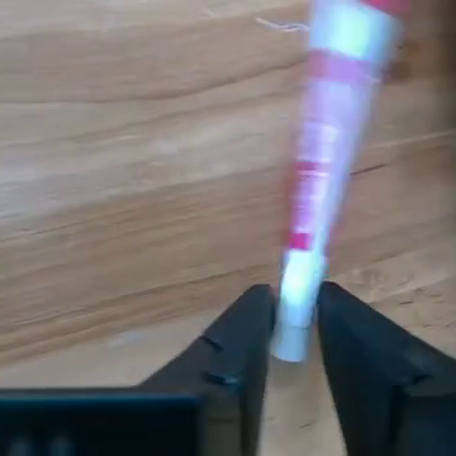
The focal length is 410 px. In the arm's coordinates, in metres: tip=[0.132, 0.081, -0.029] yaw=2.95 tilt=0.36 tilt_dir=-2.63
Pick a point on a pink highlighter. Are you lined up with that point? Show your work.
Pink highlighter: pixel (356, 27)
Spot straight below the gripper: (296, 298)
Error right in the picture ≈ 0.011 m
Error up in the picture ≈ 0.067 m
Picture right, in the arm's axes = (cos(yaw), sin(yaw)) = (cos(2.95), sin(2.95)) = (-0.982, 0.190)
Picture up, in the arm's axes = (-sin(yaw), cos(yaw)) = (-0.190, -0.982)
Move = error right × picture right + error up × picture up = 0.011 × (-0.982, 0.190) + 0.067 × (-0.190, -0.982) = (-0.024, -0.064) m
Goal = tip + move = (0.132, 0.081) + (-0.024, -0.064) = (0.108, 0.017) m
Distance to move = √((-0.024)² + (-0.064)²) = 0.068 m
Lined up (within 0.02 m)? 0.068 ≥ 0.02, so no
